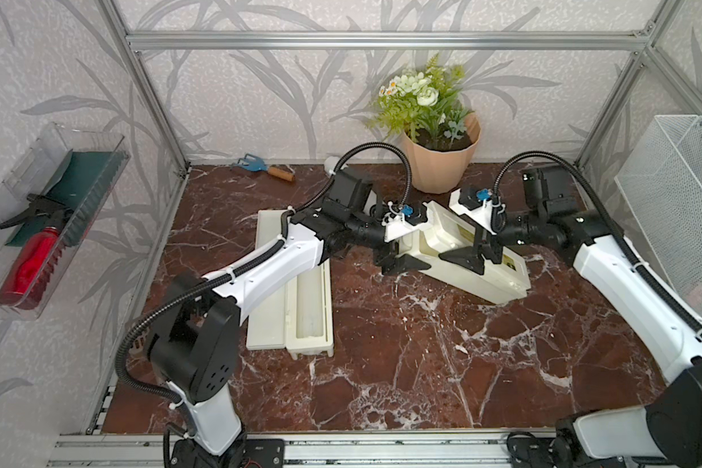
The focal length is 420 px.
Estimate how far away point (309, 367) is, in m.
0.86
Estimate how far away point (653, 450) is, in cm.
50.0
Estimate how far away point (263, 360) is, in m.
0.87
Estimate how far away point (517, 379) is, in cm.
84.7
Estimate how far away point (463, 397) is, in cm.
82.8
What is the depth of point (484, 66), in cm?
104.2
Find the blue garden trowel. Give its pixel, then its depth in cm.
(248, 162), 124.4 cm
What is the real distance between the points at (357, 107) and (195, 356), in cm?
80.5
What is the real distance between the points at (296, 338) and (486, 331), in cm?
40.9
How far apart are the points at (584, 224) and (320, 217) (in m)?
0.39
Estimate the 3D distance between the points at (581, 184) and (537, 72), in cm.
55.2
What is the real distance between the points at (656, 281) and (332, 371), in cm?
60.3
